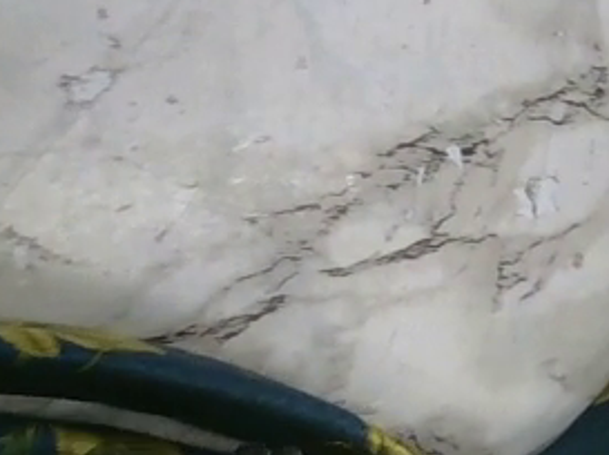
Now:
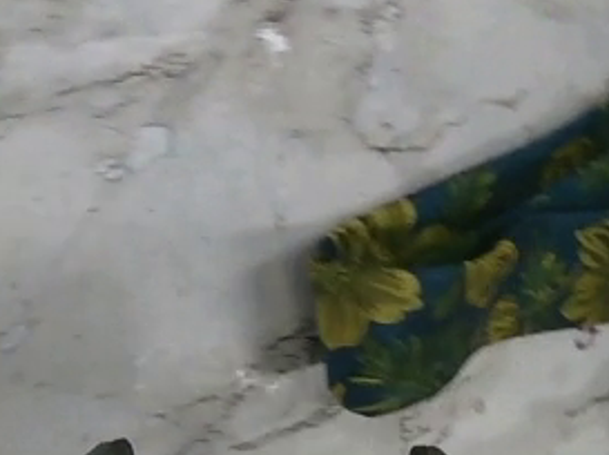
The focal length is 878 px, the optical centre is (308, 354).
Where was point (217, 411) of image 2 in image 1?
[315, 224]
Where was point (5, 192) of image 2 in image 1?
out of view
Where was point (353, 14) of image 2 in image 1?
out of view
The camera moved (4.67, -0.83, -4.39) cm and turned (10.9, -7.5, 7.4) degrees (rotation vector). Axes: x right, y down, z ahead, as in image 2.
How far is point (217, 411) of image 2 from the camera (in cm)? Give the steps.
Match in image 1: (315, 224)
Lens distortion: small
With the camera's turn undone = (315, 224) rotated by (-10.9, 7.5, -7.4) degrees = (424, 384)
Shift in x = 424 - 217 = 207 px
Pixels from centre = 424 - 308 = 116 px
Depth = (focal length × move right - pixels from centre × move ahead) / shift = (878 × 4.67 - 116 × (-4.39)) / 207 = (4100.26 - (-509.24)) / 207 = 4609.5 / 207 = 22.3 cm
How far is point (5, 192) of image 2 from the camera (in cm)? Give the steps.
Match in image 1: out of view, so can't triangulate
Estimated depth ≈ 19.3 cm
